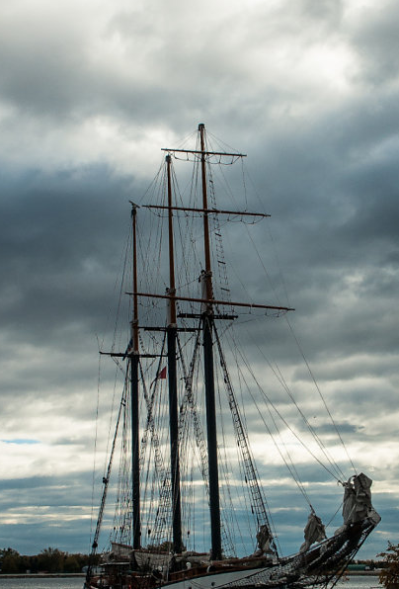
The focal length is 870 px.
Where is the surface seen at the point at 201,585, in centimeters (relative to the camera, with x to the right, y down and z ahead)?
(16, 1773, 5221)

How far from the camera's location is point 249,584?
49.0 metres

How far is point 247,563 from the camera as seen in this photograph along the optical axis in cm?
5071

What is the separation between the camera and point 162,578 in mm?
59774

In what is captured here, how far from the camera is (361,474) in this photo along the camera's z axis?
47381 millimetres

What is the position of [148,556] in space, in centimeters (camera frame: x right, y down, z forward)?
(-410, 2120, 6940)

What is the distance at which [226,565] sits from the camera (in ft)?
172

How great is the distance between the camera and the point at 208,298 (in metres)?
62.7

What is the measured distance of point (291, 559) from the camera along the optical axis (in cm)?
4895

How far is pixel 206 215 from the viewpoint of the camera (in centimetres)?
6699

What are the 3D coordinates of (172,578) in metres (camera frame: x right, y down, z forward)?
(-1.78, 18.74, 56.60)

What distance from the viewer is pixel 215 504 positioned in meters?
58.0
